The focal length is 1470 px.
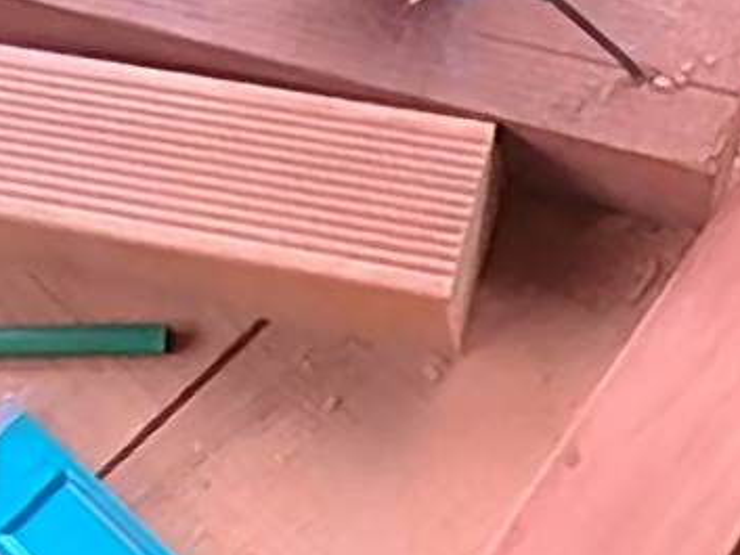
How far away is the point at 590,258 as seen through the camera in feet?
1.679

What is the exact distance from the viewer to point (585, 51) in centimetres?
49.7

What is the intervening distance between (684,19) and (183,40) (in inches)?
6.90

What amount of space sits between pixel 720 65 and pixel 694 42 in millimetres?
12

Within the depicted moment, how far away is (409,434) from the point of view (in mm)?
489

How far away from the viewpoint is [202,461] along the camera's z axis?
1.622 feet

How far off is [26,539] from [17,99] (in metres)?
0.149

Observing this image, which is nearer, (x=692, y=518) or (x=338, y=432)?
(x=692, y=518)

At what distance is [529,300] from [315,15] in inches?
4.93

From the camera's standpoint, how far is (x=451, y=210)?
1.572 feet

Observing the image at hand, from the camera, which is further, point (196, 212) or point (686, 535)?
point (196, 212)

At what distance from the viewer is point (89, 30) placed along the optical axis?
52.9 centimetres

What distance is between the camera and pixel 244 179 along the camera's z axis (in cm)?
49.0

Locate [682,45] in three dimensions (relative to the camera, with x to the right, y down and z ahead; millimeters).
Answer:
(106, -79, 493)

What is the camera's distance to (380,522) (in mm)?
476

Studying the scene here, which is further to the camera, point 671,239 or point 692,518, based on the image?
point 671,239

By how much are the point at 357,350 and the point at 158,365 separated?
0.070 meters

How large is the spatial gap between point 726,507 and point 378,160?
159 mm

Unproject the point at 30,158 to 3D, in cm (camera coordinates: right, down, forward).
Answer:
(-11.5, -4.0, 50.7)

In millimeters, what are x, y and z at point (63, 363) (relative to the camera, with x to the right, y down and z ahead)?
(-106, 30, 518)

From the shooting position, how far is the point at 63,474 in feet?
1.610
